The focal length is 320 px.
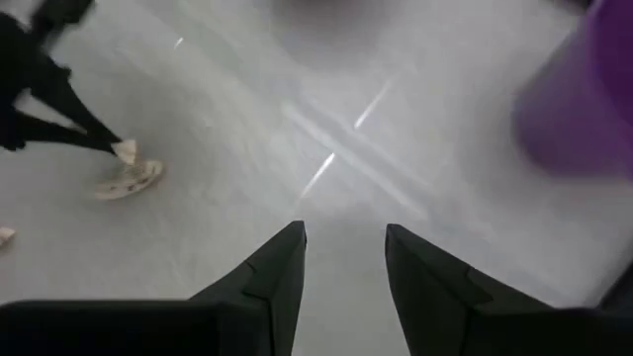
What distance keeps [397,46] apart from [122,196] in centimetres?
31.3

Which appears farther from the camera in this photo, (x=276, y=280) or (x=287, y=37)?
(x=287, y=37)

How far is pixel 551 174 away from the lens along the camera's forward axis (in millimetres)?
278

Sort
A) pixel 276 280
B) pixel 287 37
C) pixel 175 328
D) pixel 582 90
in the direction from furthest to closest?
1. pixel 287 37
2. pixel 582 90
3. pixel 276 280
4. pixel 175 328

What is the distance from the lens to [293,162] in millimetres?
310

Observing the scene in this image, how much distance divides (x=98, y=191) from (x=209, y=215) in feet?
0.405

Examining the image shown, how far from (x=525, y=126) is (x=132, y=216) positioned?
0.374 m

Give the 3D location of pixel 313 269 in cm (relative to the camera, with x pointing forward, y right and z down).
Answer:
(29.5, -0.4, 8.3)

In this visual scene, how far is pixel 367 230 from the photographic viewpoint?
0.964 ft

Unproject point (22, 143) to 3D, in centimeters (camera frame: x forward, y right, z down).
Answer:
(23.3, -21.6, -2.5)

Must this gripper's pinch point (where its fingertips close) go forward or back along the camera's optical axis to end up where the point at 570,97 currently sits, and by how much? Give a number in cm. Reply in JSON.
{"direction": "forward", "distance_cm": 9.3}

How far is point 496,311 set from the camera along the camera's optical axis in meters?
0.054

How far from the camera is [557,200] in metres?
0.279

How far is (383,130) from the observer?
0.305 meters

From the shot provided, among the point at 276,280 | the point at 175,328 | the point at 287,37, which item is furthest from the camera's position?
the point at 287,37

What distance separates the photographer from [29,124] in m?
0.232

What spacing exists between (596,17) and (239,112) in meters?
0.277

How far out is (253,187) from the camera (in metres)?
0.311

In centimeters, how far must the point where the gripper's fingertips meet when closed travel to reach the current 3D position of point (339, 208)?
19.1

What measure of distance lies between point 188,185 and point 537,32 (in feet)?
1.199

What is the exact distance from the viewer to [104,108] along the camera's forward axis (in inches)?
13.46

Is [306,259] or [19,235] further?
[19,235]

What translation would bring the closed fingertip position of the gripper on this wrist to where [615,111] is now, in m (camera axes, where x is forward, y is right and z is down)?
(0.066, 0.153, -0.055)

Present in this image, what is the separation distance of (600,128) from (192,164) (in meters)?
0.321

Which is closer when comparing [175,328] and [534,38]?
[175,328]

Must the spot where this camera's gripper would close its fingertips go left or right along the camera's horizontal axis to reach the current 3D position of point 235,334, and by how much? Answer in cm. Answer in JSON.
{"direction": "left", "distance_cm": 2.1}

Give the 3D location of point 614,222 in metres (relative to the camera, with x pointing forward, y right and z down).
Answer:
(0.272, 0.254, 0.037)
